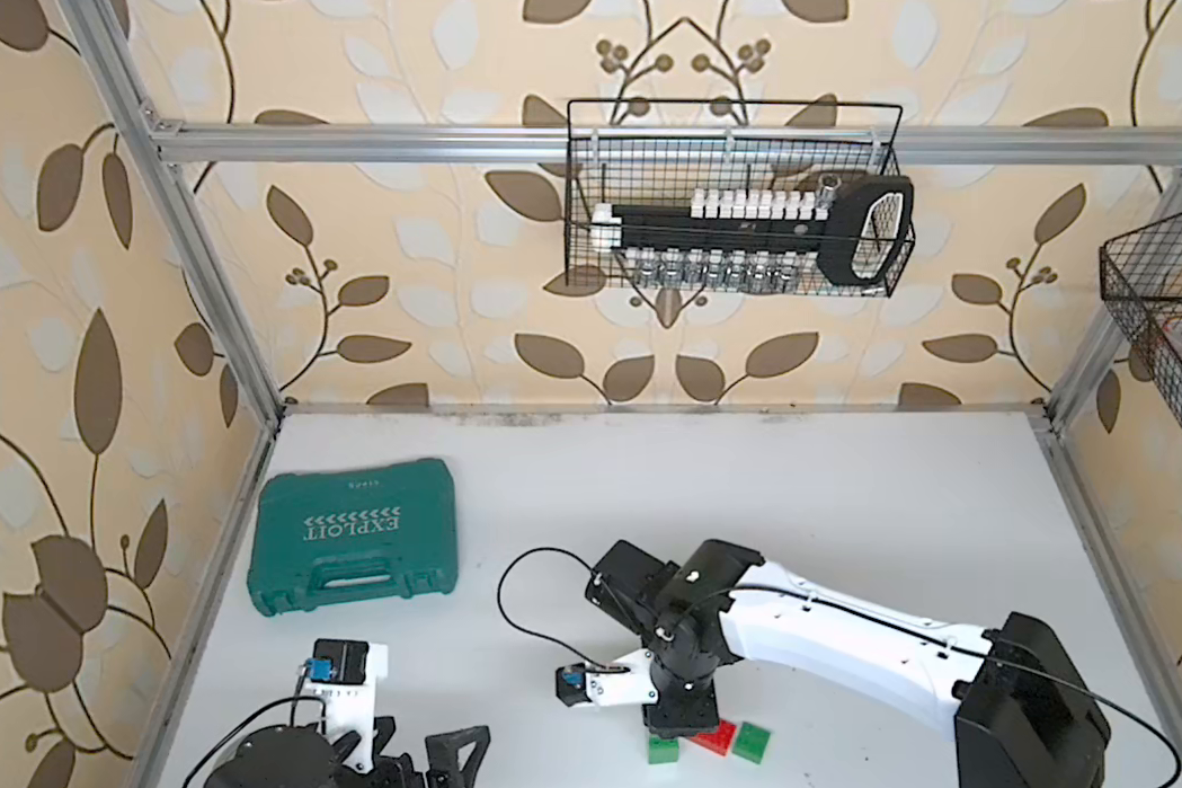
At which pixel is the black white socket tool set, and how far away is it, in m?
(853, 230), 0.848 m
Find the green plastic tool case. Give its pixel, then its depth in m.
(390, 531), 1.034 m
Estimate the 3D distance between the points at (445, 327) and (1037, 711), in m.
0.878
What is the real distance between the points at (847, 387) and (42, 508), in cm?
101.8
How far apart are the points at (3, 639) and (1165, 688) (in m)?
1.234
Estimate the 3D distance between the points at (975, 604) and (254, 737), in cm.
85.7
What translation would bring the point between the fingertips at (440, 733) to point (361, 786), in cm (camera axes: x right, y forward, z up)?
-3.1, -11.0, -0.5
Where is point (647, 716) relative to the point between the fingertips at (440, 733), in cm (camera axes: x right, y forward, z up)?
17.5, 8.8, -1.0
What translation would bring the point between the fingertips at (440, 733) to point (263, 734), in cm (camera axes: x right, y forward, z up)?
-6.5, -19.2, 5.5
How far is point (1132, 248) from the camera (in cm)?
86.0
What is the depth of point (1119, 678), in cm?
97.9
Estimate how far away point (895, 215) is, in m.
0.840
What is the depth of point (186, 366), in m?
1.059
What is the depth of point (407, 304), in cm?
112.4
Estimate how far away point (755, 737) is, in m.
0.906
